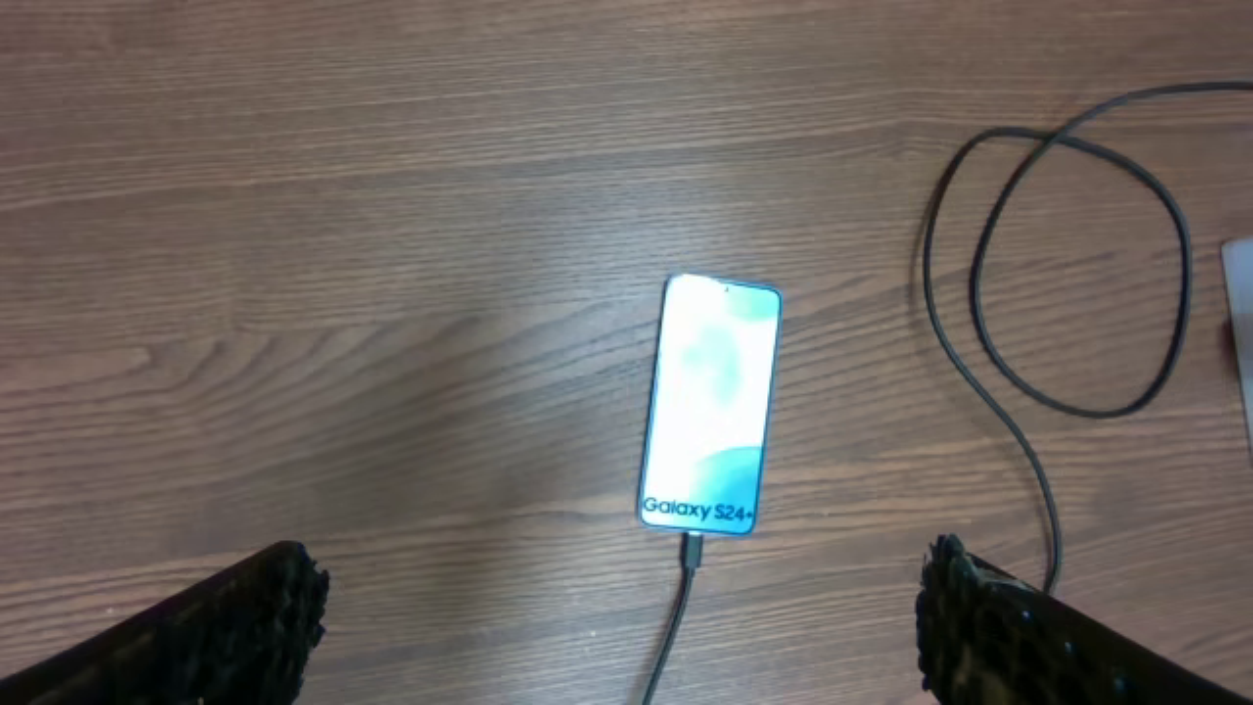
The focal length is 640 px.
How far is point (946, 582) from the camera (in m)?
0.091
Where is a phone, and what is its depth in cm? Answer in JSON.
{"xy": [719, 314], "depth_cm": 40.1}
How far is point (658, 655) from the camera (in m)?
0.400
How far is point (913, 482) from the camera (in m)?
0.427
